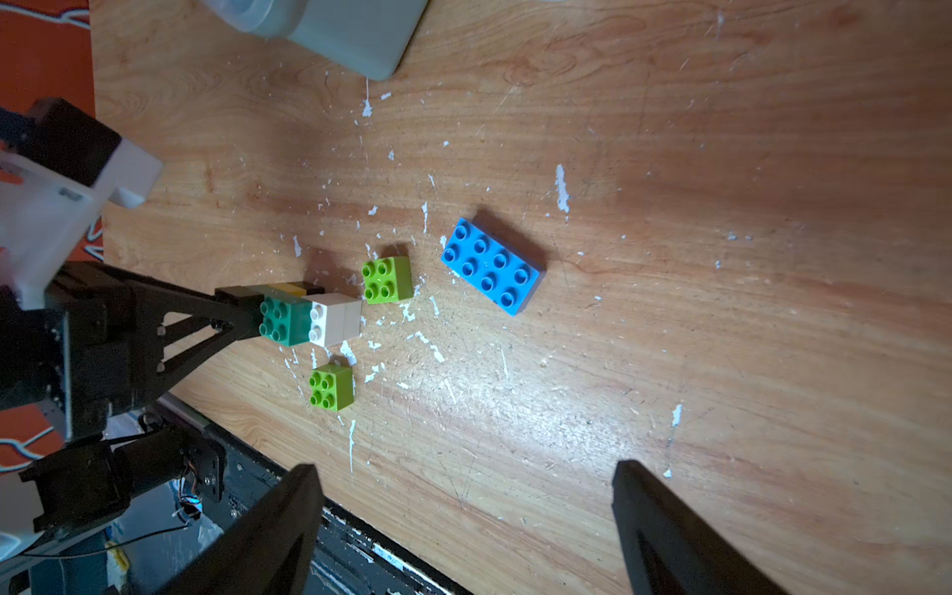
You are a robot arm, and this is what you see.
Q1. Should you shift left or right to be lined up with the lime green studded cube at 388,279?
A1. left

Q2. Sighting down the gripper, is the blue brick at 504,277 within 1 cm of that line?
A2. No.

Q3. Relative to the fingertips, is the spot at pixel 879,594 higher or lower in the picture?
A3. Lower.

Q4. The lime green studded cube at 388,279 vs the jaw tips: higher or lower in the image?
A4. Higher.

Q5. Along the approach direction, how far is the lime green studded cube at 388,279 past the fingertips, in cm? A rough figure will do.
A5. 17

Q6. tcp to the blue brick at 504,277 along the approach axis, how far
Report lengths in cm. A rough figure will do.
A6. 13

